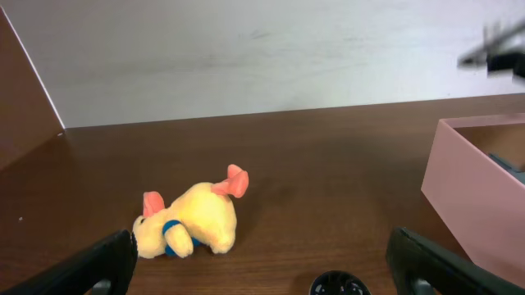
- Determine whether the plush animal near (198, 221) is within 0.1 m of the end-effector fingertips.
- No
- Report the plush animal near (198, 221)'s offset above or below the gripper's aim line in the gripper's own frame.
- 0.123 m down
